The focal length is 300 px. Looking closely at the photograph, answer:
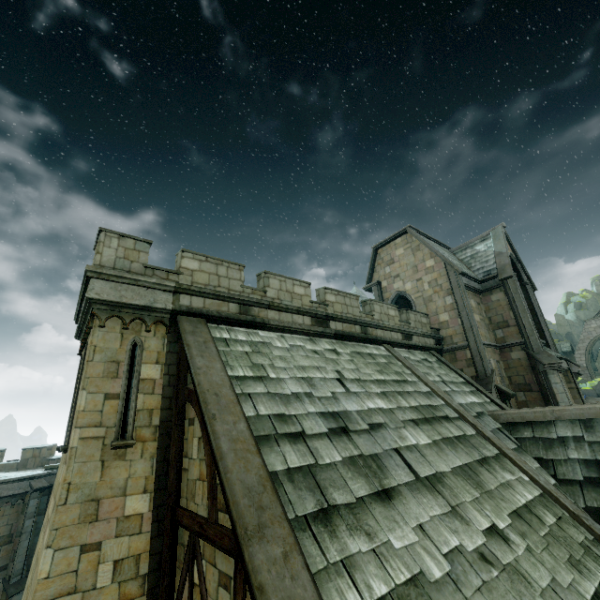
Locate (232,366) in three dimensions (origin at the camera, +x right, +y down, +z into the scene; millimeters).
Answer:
(-1757, 1732, 7863)

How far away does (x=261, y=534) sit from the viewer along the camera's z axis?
431 cm

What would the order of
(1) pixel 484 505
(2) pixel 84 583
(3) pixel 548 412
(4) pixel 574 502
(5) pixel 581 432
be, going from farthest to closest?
1. (3) pixel 548 412
2. (5) pixel 581 432
3. (4) pixel 574 502
4. (1) pixel 484 505
5. (2) pixel 84 583

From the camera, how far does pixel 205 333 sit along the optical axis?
8477mm

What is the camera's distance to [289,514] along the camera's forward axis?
4.93 metres

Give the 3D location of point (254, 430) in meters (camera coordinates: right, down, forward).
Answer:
(-0.94, 2.70, 6.19)

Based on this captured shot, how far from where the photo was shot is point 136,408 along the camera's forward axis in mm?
7363

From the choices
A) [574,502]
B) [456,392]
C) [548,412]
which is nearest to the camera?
[574,502]

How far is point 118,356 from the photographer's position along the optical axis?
7543 mm

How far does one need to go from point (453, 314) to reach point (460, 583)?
14344mm

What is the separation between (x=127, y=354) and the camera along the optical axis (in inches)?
301

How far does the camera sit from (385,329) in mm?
14422

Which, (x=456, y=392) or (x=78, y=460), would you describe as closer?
(x=78, y=460)

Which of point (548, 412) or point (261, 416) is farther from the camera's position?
point (548, 412)

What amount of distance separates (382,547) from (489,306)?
57.1 ft

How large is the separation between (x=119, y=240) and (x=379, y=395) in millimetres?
9098

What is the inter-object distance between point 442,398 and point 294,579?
9.42 meters

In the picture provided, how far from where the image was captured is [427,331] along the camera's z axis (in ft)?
55.8

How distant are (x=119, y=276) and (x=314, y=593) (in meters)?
7.72

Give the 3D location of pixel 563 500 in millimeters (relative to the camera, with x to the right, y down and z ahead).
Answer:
(7574, 5744, 8609)

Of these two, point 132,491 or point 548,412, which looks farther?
point 548,412

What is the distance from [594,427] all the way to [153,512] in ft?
43.5

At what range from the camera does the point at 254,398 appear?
7.07 metres
